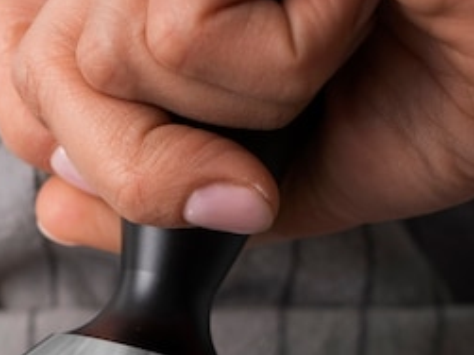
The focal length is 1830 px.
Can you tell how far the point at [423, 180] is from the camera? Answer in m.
Around 0.414 metres

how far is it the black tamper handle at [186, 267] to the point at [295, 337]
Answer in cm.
Around 13.2 centimetres

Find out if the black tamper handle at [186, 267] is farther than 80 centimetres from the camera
No

